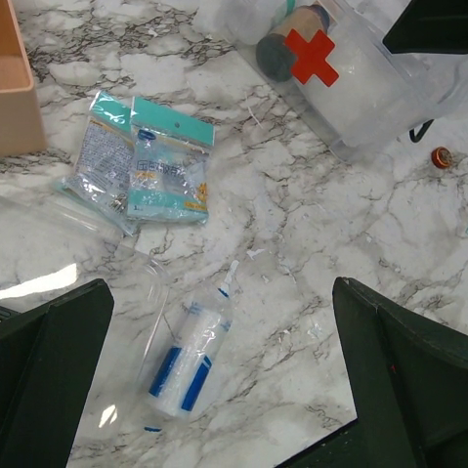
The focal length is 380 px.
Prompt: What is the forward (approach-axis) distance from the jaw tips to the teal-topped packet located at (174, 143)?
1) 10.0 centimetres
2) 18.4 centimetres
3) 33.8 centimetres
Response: 2) 18.4 centimetres

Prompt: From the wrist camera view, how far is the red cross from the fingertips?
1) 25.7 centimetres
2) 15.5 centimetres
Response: 1) 25.7 centimetres

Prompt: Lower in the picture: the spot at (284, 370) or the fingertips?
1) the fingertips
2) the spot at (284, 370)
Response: 2) the spot at (284, 370)

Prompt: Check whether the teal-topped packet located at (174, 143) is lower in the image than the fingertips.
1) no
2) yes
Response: 1) no

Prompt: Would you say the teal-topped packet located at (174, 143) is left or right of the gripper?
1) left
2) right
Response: 1) left

